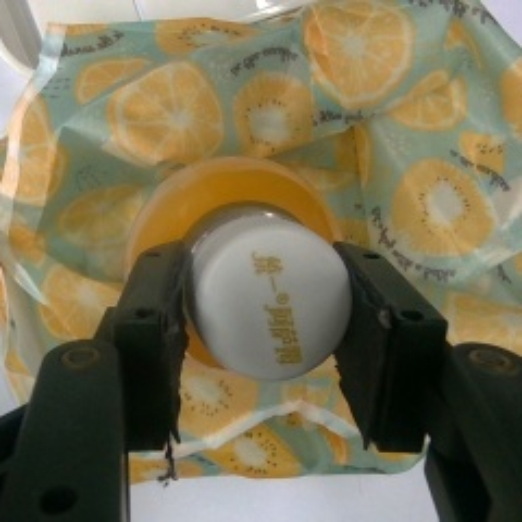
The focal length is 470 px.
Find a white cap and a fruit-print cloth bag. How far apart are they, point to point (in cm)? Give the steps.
White cap: at (270, 299), depth ≈ 8.9 cm
Fruit-print cloth bag: at (386, 92), depth ≈ 21.4 cm
Gap in the image plane ≈ 10.8 cm
Depth gap = 21.4 - 8.9 = 12.5 cm
Distance = √(gap in the image plane² + depth gap²) = √(10.8² + 12.5²) = 16.5 cm
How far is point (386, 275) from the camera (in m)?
0.091
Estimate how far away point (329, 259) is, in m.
0.091
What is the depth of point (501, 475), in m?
0.054
